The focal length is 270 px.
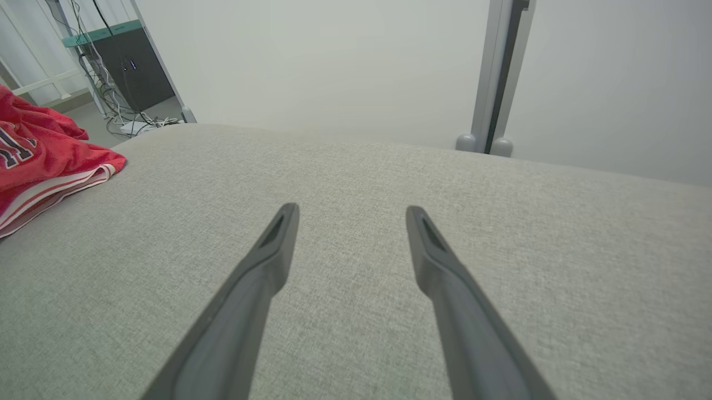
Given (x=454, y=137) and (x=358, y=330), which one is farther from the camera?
(x=454, y=137)

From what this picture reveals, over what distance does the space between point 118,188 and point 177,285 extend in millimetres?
223

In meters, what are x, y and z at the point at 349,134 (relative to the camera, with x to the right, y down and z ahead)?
(-0.014, -0.166, 0.718)

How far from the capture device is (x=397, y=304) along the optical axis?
0.548ft

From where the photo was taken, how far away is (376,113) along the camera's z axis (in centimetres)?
64.3

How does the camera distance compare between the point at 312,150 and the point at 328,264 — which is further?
the point at 312,150

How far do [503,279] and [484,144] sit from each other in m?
0.473

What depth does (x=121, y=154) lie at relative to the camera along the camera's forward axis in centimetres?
43.2

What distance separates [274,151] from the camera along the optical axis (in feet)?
1.198

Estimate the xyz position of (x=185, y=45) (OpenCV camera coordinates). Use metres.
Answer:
(-0.504, -0.453, 0.791)

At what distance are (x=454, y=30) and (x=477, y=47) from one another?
0.050 meters

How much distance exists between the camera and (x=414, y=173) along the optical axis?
11.16 inches

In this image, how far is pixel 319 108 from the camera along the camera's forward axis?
0.714 metres

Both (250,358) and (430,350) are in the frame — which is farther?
(430,350)

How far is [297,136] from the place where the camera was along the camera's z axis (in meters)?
0.415

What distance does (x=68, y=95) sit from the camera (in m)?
2.285

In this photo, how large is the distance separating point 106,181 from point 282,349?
36.5 cm

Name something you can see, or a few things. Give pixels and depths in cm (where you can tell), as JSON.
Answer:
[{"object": "garment", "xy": [45, 155]}, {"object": "grey upright post", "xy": [498, 71], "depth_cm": 48.8}]
